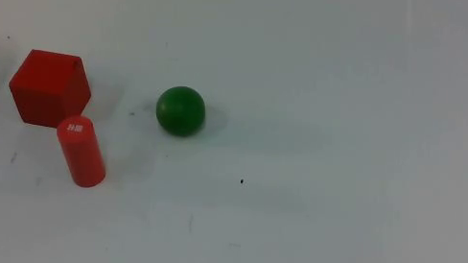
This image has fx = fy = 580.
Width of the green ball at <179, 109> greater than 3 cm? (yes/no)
yes
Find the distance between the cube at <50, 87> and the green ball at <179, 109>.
11.3 cm
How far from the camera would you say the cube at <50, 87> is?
50.6 cm
